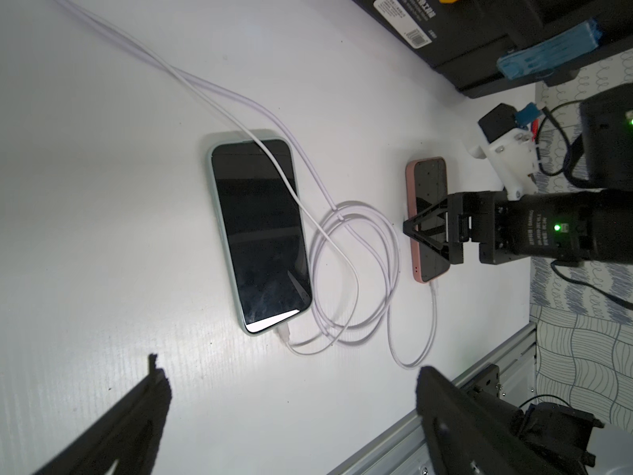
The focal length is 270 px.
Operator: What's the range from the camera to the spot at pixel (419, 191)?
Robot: 33.1 centimetres
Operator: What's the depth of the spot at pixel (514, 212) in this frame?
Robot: 27.9 centimetres
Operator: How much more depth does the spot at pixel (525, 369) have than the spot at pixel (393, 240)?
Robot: 27.3 centimetres
